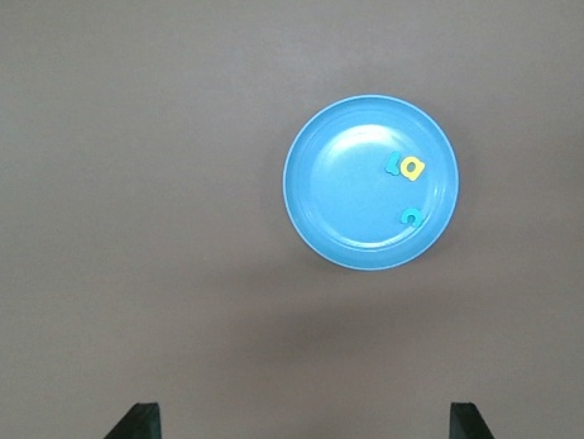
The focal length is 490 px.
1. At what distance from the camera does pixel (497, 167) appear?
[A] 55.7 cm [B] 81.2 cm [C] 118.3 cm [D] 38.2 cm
[A]
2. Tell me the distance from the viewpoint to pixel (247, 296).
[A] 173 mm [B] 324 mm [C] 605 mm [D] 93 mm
[C]
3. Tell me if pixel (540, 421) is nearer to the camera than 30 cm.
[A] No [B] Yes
[A]
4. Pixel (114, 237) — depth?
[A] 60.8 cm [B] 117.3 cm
[A]
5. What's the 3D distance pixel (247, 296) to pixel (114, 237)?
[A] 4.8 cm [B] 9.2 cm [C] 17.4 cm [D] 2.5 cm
[C]
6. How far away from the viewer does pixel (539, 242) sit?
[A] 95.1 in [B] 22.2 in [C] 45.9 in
[B]
